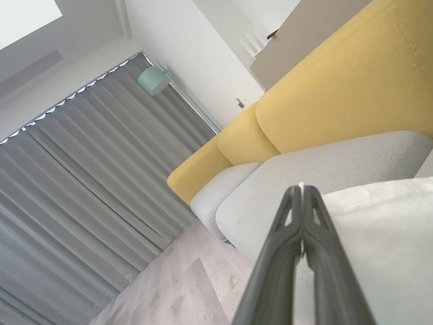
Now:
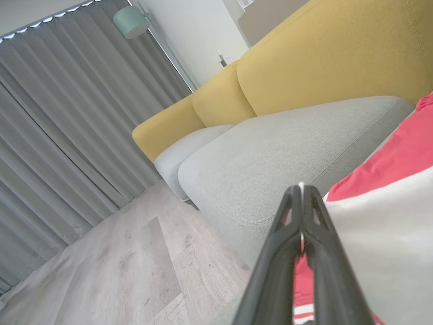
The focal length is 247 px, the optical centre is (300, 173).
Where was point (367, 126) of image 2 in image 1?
[390, 169]
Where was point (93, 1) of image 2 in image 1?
[118, 67]
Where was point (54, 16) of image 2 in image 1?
[86, 86]
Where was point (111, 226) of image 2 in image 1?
[157, 270]
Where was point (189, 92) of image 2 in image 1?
[213, 134]
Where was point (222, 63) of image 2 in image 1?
[240, 105]
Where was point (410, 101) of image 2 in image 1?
[426, 131]
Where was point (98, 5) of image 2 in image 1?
[123, 69]
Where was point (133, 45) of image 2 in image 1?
[157, 99]
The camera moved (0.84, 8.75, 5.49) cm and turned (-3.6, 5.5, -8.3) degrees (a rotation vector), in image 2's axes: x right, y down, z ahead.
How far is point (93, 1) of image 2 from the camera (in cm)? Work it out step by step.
Match in image 1: (118, 67)
Lens distortion: too large to triangulate
Estimated depth ≈ 253.7 cm
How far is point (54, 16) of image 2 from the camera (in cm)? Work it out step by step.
Match in image 1: (86, 86)
Lens distortion: too large to triangulate
Estimated depth ≈ 236.3 cm
